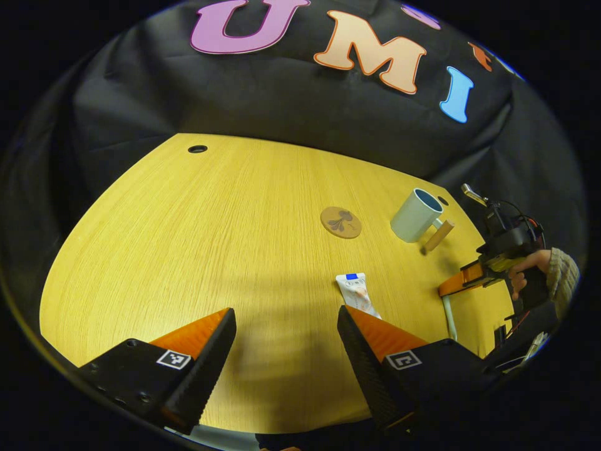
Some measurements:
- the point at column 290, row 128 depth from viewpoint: 53.4 cm
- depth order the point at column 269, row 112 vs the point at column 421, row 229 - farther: the point at column 269, row 112
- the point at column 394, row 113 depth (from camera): 49.1 cm
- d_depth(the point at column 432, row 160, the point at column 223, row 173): 23.3 cm
